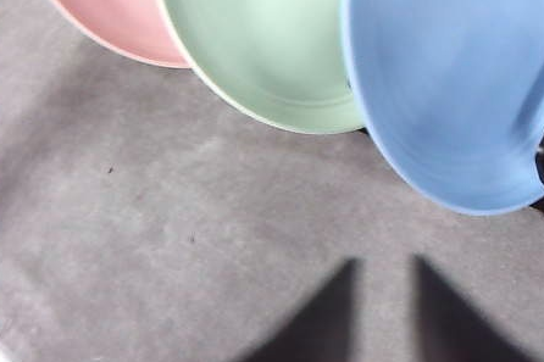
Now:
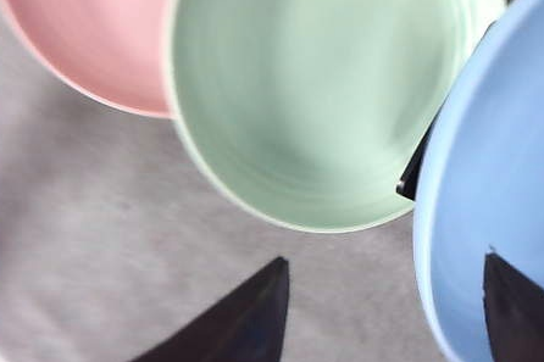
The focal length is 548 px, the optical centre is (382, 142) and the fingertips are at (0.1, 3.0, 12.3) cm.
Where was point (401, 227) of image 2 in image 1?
[362, 158]
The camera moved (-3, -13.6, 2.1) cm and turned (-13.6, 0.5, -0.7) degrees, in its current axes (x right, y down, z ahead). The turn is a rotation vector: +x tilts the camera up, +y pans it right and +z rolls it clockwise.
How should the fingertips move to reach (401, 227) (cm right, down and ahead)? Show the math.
Match in image 1: (362, 158)
Lens distortion: small
Without the rotation = (362, 158) rotated by (13.6, -0.5, 0.7) degrees = (357, 26)
Shift in y = 26 − 227 = -201 px
Pixels from centre = 26 − 142 = -116 px
Depth = (focal length × move down − pixels from centre × move ahead) / shift = (548 × (-13.6) − (-116) × 2.1) / (-201) = (-7452.8 − (-243.6)) / (-201) = -7209.2 / (-201) = 35.9 cm
Right of the camera = (x − centre x) × depth / focal length = (401 − 382) × 35.9 / 548 = 1.2 cm
Down from the camera = (y − centre y) × depth / focal length = (227 − 142) × 35.9 / 548 = 5.6 cm
Offset = (right, down, depth) − fingertips = (1.2, 5.6, 35.9) − (0.1, 3.0, 12.3) = (1.1, 2.6, 23.6) cm
Is that point where the fingertips would close? no
